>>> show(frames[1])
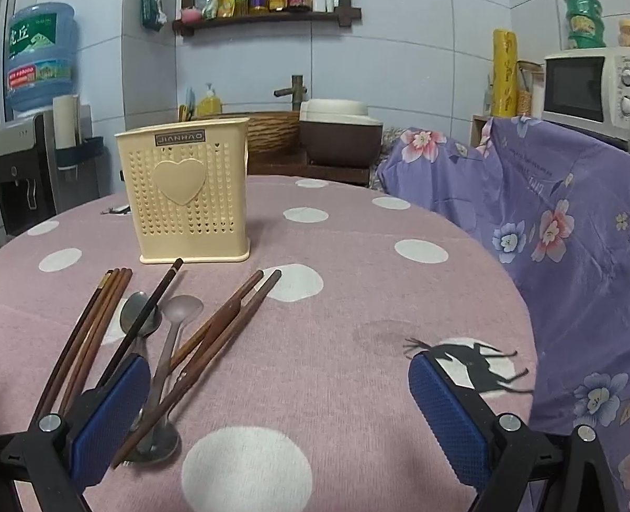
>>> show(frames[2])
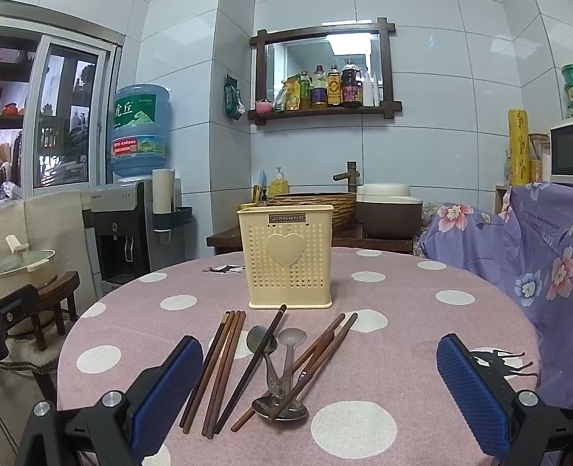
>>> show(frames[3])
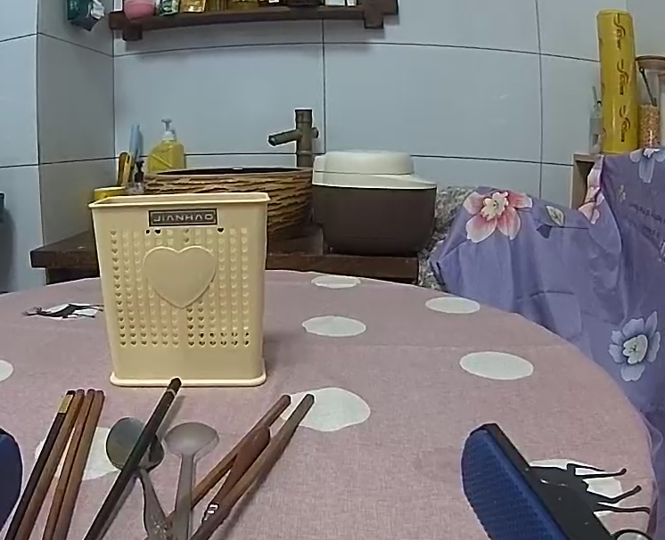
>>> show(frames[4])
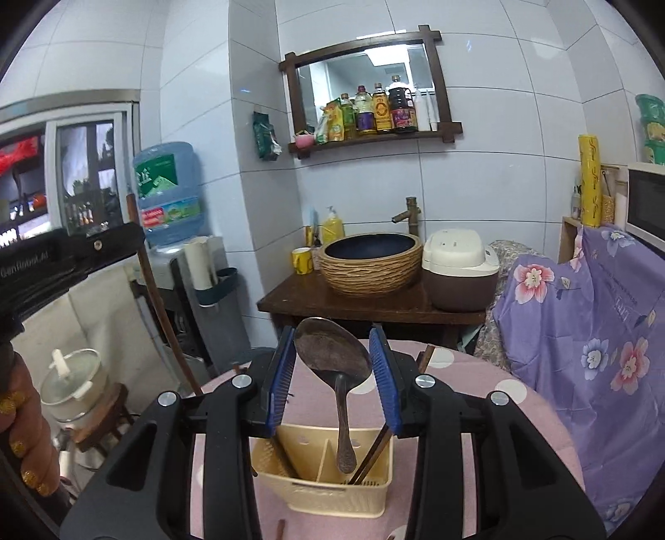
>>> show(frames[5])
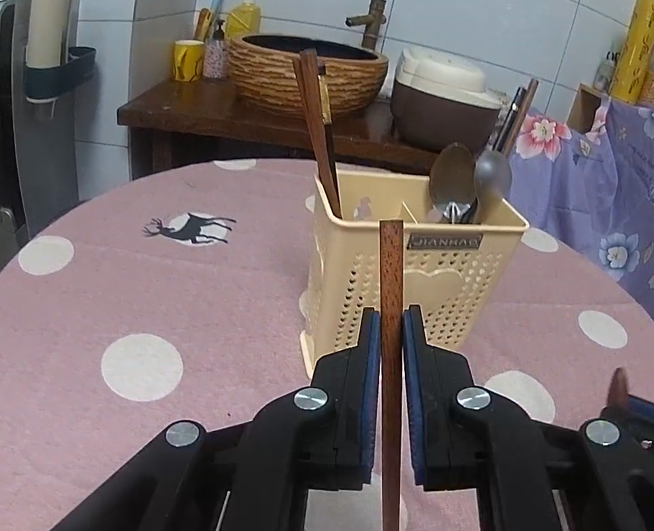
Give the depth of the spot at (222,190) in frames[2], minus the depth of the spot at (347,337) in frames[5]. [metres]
0.99

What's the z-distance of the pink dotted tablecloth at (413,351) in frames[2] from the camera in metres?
0.30

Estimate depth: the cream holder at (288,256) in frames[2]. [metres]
0.44

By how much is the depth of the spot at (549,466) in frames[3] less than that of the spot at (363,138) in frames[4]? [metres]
0.61

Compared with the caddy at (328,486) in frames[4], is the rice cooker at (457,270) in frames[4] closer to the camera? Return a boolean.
False

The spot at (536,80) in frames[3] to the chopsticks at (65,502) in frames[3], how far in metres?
1.48

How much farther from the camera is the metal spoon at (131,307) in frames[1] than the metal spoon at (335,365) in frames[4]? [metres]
0.13

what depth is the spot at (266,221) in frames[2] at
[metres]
0.43

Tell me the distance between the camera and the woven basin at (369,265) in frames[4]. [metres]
0.77

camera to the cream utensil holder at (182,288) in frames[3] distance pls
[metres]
0.42

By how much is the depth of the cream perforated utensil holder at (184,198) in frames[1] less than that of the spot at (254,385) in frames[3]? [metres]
0.14

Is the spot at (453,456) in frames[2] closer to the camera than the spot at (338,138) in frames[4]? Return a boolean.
True

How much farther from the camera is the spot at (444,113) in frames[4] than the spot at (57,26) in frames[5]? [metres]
0.29

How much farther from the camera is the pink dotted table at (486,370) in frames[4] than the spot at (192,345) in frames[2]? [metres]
0.34

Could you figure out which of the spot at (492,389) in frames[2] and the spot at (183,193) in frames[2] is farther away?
spot at (183,193) in frames[2]

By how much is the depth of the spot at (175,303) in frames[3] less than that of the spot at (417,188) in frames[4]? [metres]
0.61

